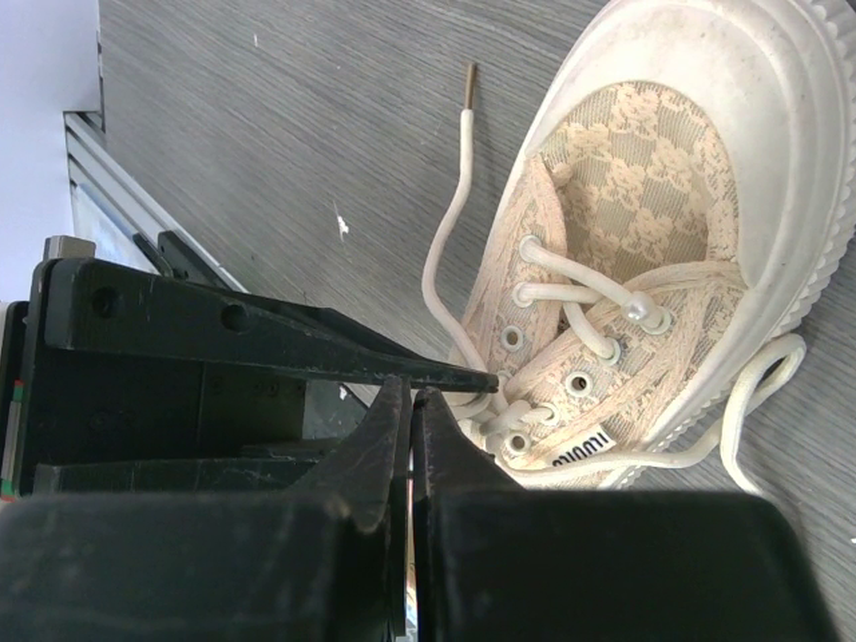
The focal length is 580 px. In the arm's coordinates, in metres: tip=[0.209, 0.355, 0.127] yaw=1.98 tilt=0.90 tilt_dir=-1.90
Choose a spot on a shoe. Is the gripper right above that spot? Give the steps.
Shoe: pixel (681, 201)
Where the gripper would land: (535, 343)
Gap right in the picture: about 0.035 m
Gap up in the picture: about 0.047 m
Picture right, in the arm's axes = (cos(yaw), sin(yaw)) = (cos(1.98), sin(1.98)) = (-0.398, 0.917)
Picture up, in the arm's axes = (-sin(yaw), cos(yaw)) = (-0.917, -0.398)
Move = gap right * picture right + gap up * picture up = 0.035 * (-0.398, 0.917) + 0.047 * (-0.917, -0.398) = (-0.057, 0.013) m
Target = tip + move = (0.209, 0.355) + (-0.057, 0.013) = (0.152, 0.368) m
Distance to move = sqrt((-0.057)^2 + 0.013^2) = 0.058 m
Lined up (within 0.02 m)? 0.058 >= 0.02, so no
